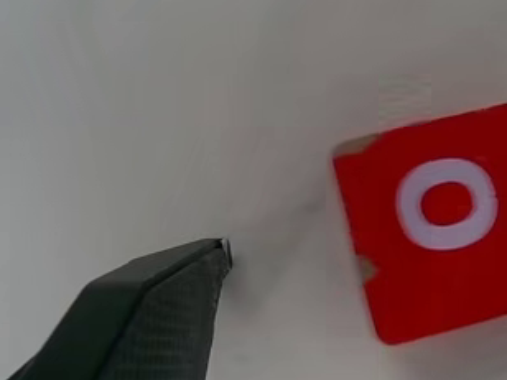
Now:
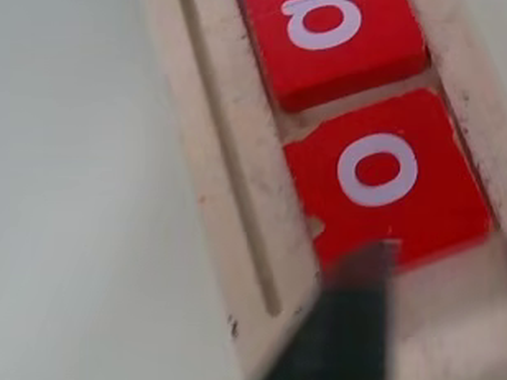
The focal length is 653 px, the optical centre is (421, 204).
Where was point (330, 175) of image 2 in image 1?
moved
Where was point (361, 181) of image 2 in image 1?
moved
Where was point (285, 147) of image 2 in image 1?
moved
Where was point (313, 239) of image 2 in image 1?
moved
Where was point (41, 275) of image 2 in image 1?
out of view
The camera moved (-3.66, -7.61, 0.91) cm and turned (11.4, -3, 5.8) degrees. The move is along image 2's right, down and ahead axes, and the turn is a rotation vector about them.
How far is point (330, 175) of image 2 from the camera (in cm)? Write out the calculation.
Same point in image 1: it moved, so can't triangulate
Depth ≈ 11.1 cm
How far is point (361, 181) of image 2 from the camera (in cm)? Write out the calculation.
Same point in image 1: it moved, so can't triangulate
Depth ≈ 11.1 cm
